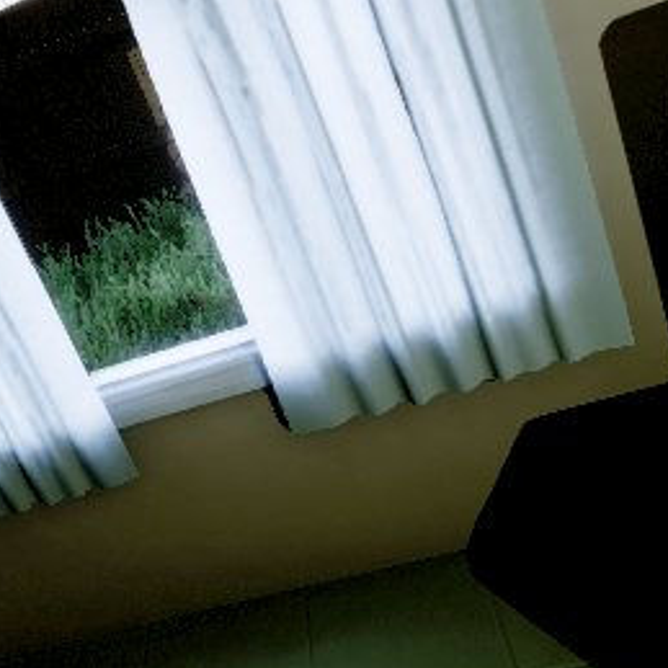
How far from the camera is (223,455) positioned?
94.4 inches

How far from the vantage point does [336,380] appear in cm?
224

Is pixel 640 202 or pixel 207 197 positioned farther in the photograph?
pixel 640 202

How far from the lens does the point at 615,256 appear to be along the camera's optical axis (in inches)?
85.4

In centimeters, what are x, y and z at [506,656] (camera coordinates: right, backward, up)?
(39, -235, -75)

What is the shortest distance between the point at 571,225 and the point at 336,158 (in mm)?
568

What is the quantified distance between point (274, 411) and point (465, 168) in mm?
837

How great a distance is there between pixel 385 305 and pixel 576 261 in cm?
45

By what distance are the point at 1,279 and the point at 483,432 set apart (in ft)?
4.37

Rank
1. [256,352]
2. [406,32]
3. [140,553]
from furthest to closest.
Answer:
[140,553], [256,352], [406,32]

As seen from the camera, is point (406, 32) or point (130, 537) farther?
point (130, 537)

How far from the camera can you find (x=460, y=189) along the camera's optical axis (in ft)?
6.50

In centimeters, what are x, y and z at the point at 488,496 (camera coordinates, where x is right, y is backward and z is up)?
(40, -254, -41)

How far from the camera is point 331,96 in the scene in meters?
1.83

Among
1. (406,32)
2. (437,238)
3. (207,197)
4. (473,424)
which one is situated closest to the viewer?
(406,32)

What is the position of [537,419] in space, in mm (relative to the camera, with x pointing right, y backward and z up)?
(509, -2409, -192)

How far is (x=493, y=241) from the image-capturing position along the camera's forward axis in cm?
205

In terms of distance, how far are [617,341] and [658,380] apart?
0.21 m

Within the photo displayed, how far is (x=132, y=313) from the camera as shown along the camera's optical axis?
223 inches

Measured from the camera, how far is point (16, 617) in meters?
2.67

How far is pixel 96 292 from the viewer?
6009 millimetres

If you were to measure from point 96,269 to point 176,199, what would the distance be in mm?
1036

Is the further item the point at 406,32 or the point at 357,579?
the point at 357,579
